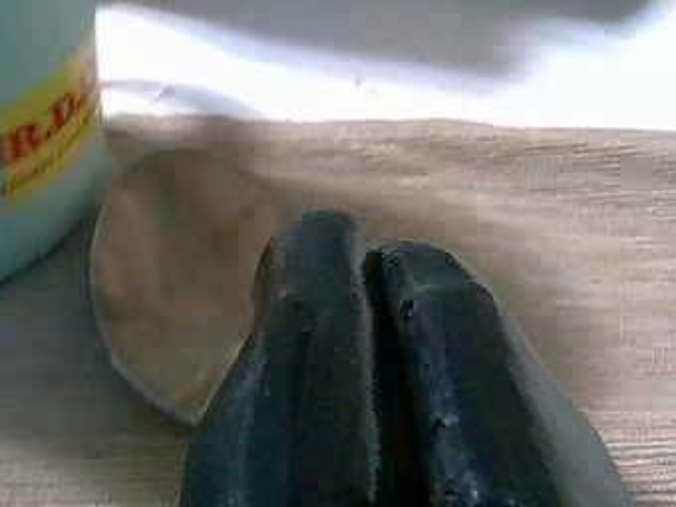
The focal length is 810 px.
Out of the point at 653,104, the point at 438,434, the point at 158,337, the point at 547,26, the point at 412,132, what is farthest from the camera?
the point at 547,26

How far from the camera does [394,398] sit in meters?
0.075

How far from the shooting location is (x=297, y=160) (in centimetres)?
15.8

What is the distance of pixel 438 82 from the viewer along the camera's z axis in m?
0.194

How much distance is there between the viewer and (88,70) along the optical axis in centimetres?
12.0

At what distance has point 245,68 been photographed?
192 millimetres

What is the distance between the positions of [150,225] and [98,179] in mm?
15

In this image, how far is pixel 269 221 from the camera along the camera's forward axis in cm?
13.9

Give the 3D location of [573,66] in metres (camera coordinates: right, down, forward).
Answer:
(0.061, -0.048, 0.206)

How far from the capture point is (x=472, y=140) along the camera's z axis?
0.556 ft

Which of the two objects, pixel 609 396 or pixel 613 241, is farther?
pixel 613 241

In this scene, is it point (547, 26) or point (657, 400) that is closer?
point (657, 400)

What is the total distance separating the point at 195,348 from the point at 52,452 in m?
0.024

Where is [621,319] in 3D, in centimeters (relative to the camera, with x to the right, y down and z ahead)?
(4.5, 1.0, 12.9)

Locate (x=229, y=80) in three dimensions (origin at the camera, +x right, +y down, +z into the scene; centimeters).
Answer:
(-2.6, -4.1, 18.6)

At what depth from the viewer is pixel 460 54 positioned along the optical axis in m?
0.210

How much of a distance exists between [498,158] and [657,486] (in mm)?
79

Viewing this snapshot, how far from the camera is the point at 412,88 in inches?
7.54

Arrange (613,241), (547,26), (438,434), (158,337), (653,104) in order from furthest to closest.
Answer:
(547,26) > (653,104) > (613,241) > (158,337) > (438,434)

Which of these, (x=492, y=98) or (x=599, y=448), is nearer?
(x=599, y=448)

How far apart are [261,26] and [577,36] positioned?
3.46 inches

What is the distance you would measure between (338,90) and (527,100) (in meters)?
0.045

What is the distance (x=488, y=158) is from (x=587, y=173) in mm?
20
